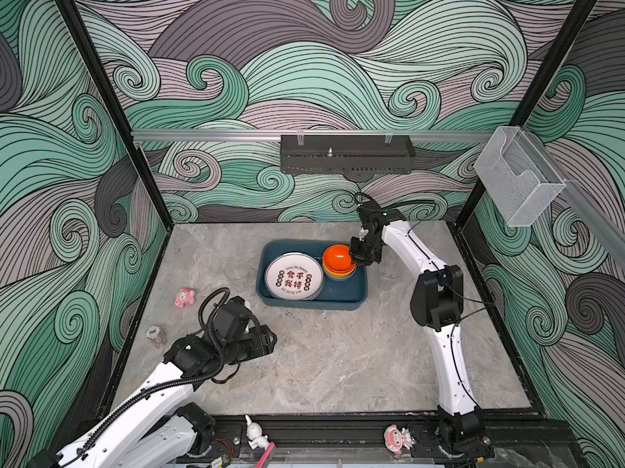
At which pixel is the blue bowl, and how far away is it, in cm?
(330, 277), 103.0 cm
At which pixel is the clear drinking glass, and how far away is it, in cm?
(238, 273), 105.3 cm
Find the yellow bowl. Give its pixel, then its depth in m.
(335, 276), 1.030 m
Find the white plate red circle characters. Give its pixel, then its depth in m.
(295, 276), 1.044 m
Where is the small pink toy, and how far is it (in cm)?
(185, 295), 98.5 cm
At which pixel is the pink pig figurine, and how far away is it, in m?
(396, 438), 0.722 m
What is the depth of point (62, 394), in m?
0.722
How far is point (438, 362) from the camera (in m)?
0.674
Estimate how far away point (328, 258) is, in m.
1.036
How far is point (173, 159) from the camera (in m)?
1.069
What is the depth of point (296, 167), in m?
1.070
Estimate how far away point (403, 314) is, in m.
0.988
